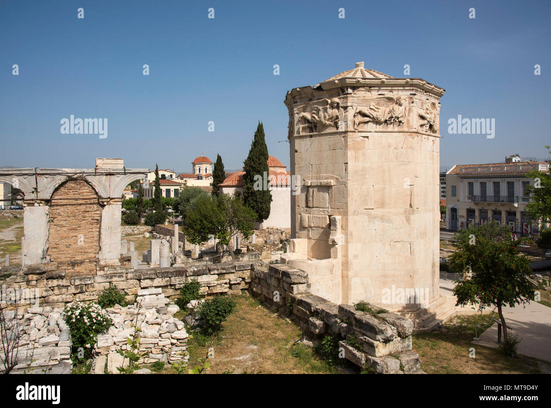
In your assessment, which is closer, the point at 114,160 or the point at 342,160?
the point at 342,160

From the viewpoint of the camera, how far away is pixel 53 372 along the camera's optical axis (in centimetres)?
439

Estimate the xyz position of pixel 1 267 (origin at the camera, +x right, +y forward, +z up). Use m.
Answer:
(-11.01, 14.00, -2.55)

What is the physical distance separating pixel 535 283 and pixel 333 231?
13005 mm

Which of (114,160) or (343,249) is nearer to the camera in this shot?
(343,249)

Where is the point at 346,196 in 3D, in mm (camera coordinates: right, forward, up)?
(1744, 8445, 193)

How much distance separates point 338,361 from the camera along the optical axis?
5175 mm

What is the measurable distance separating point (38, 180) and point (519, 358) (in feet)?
52.5

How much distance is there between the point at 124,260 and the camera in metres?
16.0

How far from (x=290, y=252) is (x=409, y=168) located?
12.2 feet

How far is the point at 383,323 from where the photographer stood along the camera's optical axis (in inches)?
189

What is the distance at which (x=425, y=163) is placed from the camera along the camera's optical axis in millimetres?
9120

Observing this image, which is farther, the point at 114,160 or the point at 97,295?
the point at 114,160

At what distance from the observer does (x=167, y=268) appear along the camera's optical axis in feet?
28.8

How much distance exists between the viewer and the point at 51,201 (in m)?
13.7

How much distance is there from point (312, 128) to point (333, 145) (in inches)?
30.5

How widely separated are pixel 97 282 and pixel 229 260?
1449 cm

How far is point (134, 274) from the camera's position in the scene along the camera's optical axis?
28.2 feet

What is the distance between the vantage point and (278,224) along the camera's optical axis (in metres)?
35.3

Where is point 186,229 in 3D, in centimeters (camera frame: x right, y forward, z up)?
(-604, 2363, -174)

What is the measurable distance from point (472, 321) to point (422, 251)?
9.17 feet
